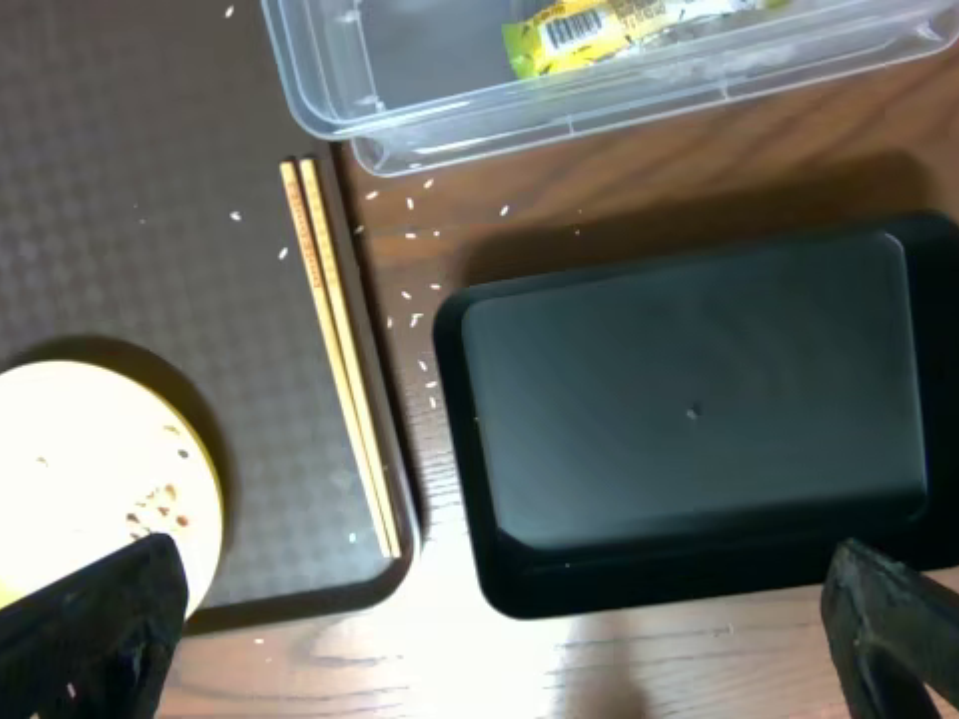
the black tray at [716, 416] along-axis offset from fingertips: 25.1 centimeters
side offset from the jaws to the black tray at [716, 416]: 12.4 centimeters to the right
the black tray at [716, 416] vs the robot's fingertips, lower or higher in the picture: higher
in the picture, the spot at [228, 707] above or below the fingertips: below
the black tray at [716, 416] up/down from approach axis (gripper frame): 11.3 centimeters down
